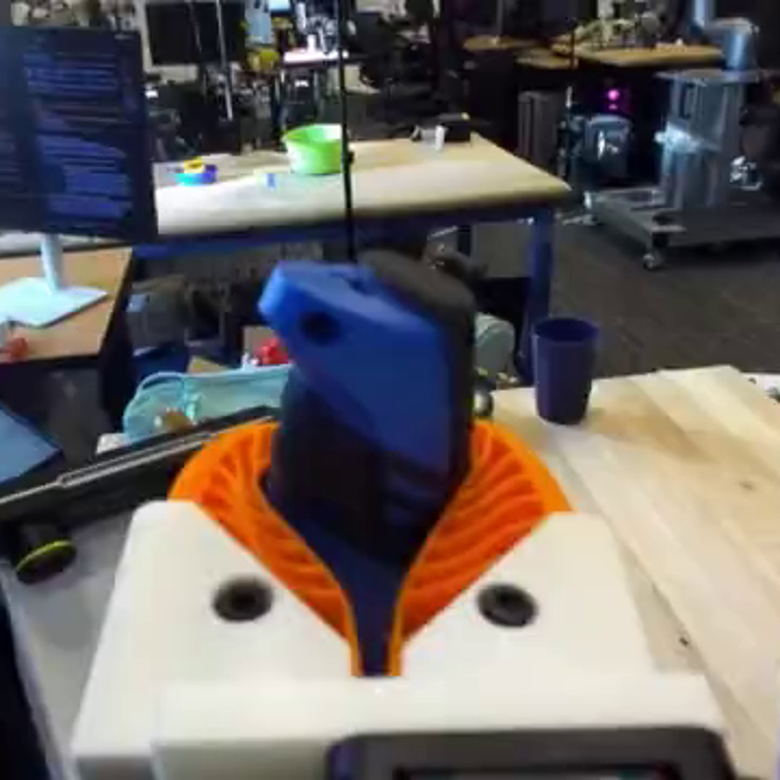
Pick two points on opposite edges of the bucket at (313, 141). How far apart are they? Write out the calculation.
True size ≈ 15.9 cm
Opposite edges: (287, 149), (341, 149)
Size in pixels = 341 - 287 = 54 px
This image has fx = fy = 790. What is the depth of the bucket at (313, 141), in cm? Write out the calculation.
Depth = focal length · true size / size in pixels = 790 · 15.9 / 54 = 232.6 cm
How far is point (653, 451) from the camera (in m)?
0.806
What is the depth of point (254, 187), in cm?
219.0
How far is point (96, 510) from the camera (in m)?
0.276
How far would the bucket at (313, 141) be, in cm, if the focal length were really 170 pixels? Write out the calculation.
Depth = focal length · true size / size in pixels = 170 · 15.9 / 54 = 50.1 cm
